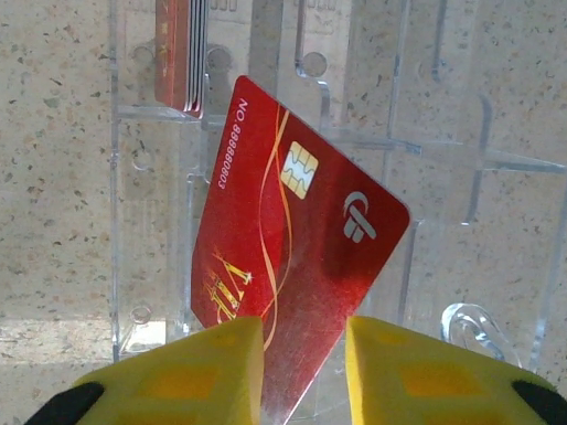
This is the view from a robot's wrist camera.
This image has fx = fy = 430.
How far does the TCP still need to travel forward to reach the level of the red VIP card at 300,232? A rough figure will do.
18mm
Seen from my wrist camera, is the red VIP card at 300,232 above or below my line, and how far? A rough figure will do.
up 15mm
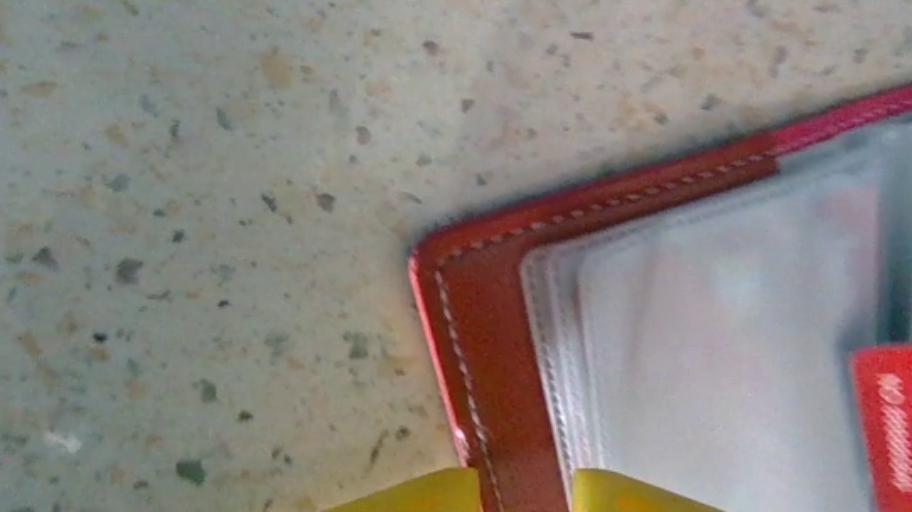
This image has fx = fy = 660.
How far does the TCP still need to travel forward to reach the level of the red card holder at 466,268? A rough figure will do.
14mm
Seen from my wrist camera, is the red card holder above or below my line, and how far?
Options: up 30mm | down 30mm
up 30mm
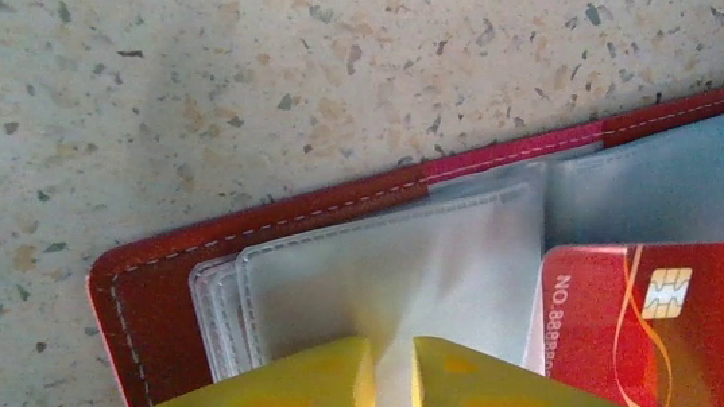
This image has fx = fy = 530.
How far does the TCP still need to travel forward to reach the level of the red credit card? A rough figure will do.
9mm
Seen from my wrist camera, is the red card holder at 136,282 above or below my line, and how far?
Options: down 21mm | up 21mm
up 21mm
